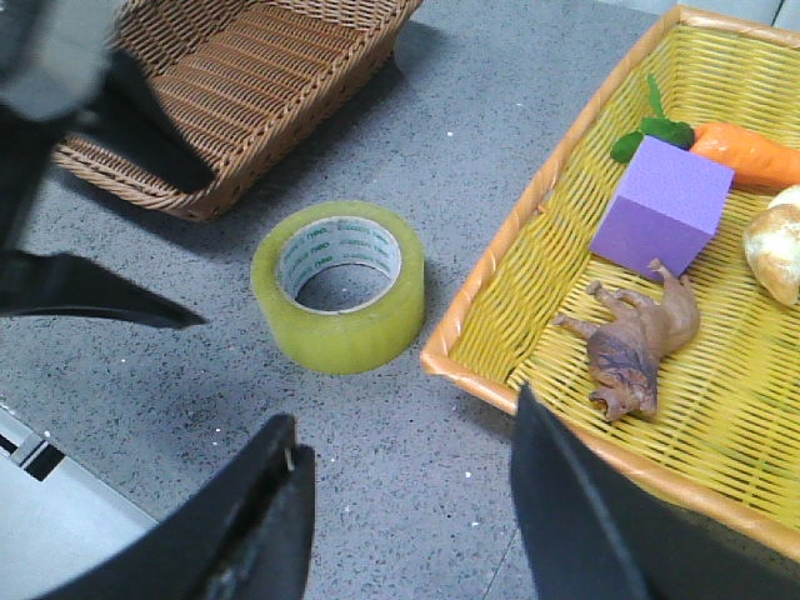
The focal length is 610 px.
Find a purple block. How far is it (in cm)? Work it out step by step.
Pixel: (661, 206)
Opposite edges: (638, 273), (690, 152)
Size in pixels = √((690 - 638)² + (273 - 152)²) = 132 px
Real size ≈ 8.2 cm
Depth = focal length · real size / size in pixels = 610 · 8.2 / 132 = 37.9 cm
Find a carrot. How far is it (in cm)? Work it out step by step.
Pixel: (750, 150)
Opposite edges: (735, 188), (756, 133)
Size in pixels = √((756 - 735)² + (188 - 133)²) = 59 px
Real size ≈ 4.0 cm
Depth = focal length · real size / size in pixels = 610 · 4.0 / 59 = 41.4 cm
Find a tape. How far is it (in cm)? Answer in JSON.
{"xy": [339, 330], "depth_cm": 36.3}
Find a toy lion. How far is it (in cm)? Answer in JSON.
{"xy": [638, 344], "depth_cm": 34.6}
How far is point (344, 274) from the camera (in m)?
0.450
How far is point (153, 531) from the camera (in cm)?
7.6
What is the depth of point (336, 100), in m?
0.535
